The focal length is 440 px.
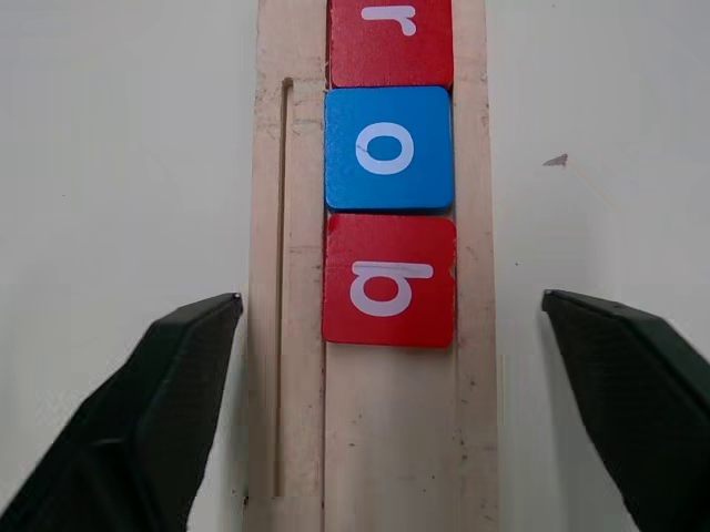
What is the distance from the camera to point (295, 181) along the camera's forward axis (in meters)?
0.121

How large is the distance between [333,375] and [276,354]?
16 mm

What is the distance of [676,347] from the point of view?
68 mm

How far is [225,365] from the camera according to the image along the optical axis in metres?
0.091

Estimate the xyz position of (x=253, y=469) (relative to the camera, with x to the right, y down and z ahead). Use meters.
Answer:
(-0.024, 0.051, 0.109)

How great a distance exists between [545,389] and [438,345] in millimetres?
37

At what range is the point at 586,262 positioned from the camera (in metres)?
0.123

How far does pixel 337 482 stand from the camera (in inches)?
4.27

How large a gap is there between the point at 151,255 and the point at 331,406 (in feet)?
0.221

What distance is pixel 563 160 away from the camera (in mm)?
126

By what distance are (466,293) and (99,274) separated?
0.347 ft

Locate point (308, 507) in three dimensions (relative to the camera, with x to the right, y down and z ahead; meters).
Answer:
(-0.010, 0.060, 0.108)

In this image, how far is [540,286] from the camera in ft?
0.395

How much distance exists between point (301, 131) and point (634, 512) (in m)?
0.112

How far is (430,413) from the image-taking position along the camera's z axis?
10.9 cm

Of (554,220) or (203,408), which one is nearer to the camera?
(203,408)

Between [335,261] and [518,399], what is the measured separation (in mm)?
61

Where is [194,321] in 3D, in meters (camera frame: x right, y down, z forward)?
(-0.027, 0.010, 0.077)

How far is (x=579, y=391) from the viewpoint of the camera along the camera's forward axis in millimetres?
89

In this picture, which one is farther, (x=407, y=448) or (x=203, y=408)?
(x=407, y=448)

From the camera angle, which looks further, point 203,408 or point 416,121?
point 416,121
